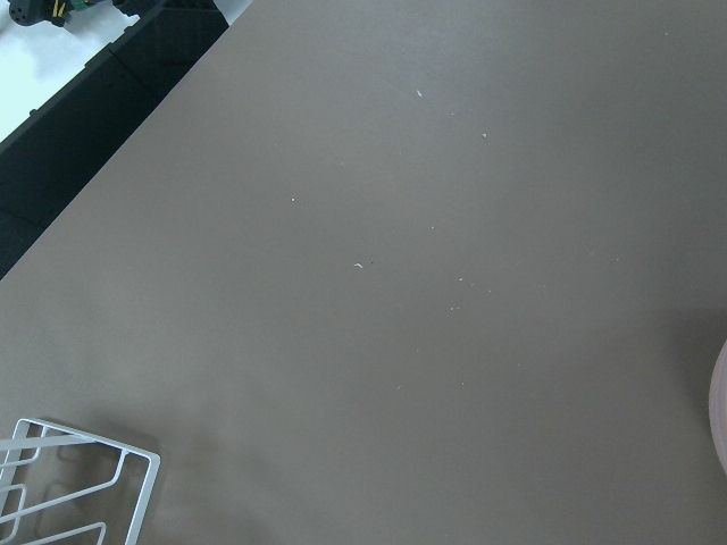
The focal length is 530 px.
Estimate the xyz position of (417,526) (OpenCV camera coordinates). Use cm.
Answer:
(3.9, 18.3, 38.6)

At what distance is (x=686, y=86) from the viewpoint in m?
0.43

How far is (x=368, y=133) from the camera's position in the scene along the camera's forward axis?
470mm

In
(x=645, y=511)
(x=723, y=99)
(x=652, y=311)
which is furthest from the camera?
(x=723, y=99)

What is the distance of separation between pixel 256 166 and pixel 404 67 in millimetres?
162

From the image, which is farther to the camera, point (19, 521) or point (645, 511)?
point (19, 521)

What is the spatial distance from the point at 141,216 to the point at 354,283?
213mm

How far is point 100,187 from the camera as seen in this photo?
50.3 cm

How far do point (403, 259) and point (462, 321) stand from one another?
70 mm

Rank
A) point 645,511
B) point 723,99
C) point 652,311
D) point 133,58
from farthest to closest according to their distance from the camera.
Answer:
1. point 133,58
2. point 723,99
3. point 652,311
4. point 645,511

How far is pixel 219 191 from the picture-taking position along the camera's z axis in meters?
0.48

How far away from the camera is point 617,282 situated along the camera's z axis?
1.325 ft

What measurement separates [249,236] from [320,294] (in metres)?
0.09

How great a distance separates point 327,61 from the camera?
0.49 meters

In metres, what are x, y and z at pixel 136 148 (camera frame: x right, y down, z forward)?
(-0.218, -0.122, 0.506)

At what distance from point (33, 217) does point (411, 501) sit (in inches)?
18.40

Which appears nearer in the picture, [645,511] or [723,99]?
[645,511]

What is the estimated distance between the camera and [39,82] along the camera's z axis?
678mm

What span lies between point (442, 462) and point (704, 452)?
182 millimetres

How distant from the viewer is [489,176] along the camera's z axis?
0.44 m

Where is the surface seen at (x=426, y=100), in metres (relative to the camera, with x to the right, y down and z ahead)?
(0.055, -0.155, 0.468)

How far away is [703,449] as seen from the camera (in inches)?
14.46

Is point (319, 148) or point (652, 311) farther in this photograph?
point (319, 148)
